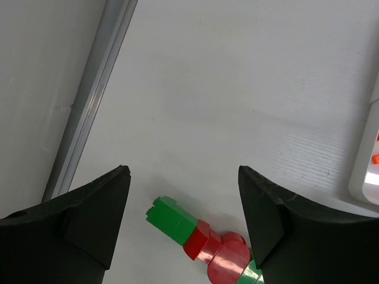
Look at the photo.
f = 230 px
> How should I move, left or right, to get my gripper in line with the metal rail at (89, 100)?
left
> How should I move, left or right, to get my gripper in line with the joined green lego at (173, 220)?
left
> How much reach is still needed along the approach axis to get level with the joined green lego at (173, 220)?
2.9 cm
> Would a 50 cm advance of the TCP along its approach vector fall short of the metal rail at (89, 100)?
no
